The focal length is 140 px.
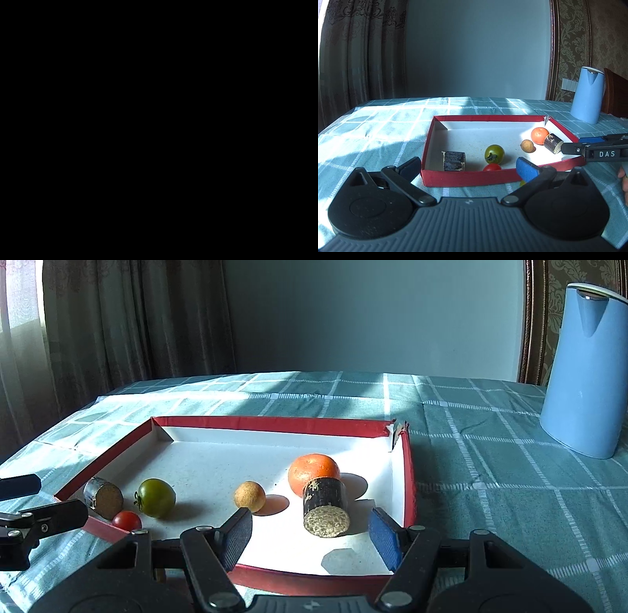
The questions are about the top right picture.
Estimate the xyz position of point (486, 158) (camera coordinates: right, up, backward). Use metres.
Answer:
(0.028, -0.058, -0.229)

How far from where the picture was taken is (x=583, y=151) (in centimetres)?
15.4

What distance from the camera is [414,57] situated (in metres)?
1.11

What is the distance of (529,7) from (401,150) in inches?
50.94

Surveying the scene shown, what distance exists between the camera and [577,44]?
0.78 m

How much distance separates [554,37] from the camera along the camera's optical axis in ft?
2.62

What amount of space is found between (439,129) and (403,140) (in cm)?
9.2

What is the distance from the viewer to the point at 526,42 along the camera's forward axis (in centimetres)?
94.6

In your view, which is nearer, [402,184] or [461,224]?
[461,224]

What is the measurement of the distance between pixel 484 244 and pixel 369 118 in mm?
468

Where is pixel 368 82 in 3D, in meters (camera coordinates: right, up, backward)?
(-0.674, 0.273, -0.772)

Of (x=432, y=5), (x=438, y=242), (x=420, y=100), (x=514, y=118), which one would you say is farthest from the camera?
(x=432, y=5)

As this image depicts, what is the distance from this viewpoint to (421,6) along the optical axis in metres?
0.92

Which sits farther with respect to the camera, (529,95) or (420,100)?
(529,95)

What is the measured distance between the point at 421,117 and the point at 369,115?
199 mm

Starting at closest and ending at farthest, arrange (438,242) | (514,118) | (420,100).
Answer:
(438,242)
(514,118)
(420,100)

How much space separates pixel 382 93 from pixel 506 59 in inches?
37.65

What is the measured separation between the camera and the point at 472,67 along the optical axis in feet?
3.60

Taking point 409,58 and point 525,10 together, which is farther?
point 409,58

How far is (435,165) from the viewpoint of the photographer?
0.732ft

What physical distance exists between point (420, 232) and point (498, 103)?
0.57 m

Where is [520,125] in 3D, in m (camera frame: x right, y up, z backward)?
(0.136, -0.007, -0.369)

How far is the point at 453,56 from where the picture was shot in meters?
1.08
